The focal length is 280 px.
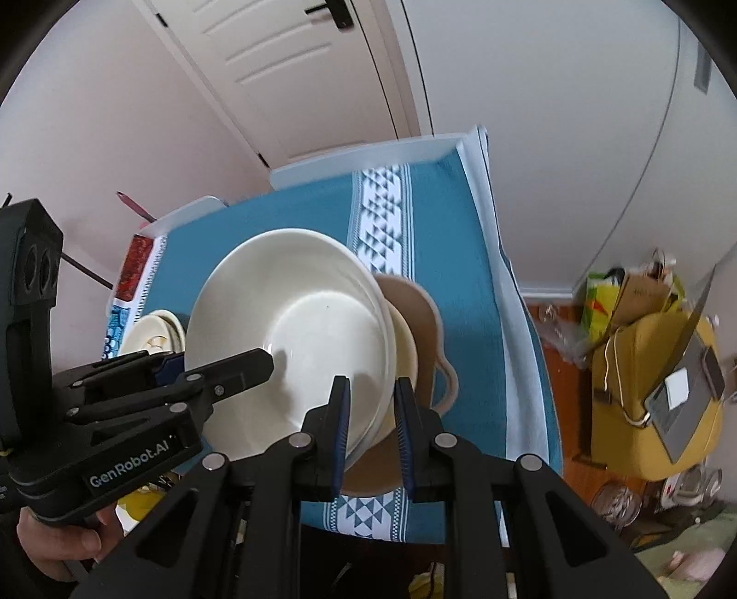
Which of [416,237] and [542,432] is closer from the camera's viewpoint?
[542,432]

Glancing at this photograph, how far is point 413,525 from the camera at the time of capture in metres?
0.174

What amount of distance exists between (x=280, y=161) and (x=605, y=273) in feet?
5.377

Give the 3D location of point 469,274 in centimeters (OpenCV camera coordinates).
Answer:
(9.3, -3.6, 24.5)

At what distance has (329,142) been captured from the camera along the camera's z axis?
1.273 metres

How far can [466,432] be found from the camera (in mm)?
195

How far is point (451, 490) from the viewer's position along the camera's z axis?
60mm

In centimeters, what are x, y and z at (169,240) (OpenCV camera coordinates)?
(-37.7, -13.9, 43.4)

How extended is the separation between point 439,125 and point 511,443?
1.766 feet

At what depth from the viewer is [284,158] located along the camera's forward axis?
138.2cm

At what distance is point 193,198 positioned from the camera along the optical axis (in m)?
1.015

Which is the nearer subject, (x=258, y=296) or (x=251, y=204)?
(x=258, y=296)

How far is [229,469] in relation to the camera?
6.4 centimetres

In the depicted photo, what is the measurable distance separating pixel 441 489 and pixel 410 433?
2.2cm

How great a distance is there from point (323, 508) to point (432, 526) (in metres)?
0.091

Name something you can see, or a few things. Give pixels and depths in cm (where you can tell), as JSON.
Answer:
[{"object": "laptop", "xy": [680, 427]}, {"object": "white door", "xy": [285, 70]}, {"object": "white bowl", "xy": [295, 322], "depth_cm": 16.3}, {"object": "white patterned band", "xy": [382, 223]}, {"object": "cream bowl", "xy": [407, 340]}]

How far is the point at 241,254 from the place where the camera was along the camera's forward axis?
0.478 ft

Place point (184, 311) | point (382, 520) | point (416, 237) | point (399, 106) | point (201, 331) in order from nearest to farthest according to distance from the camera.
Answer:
point (201, 331)
point (382, 520)
point (416, 237)
point (184, 311)
point (399, 106)
